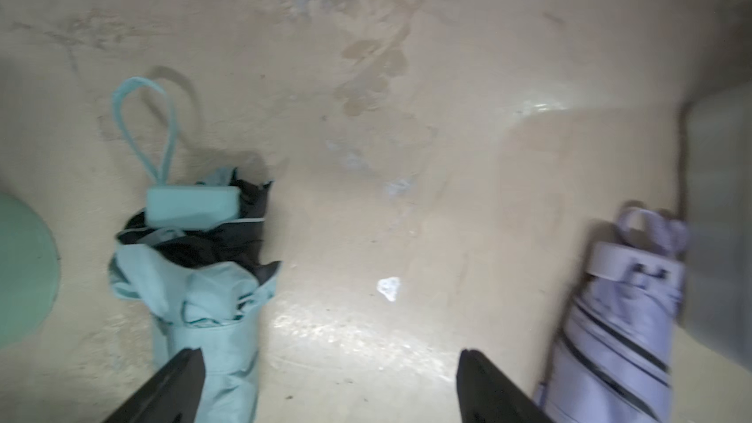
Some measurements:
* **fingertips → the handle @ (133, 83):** 8.5 inches.
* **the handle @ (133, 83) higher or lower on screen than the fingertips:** Higher.
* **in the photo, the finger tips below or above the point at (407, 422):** Above.
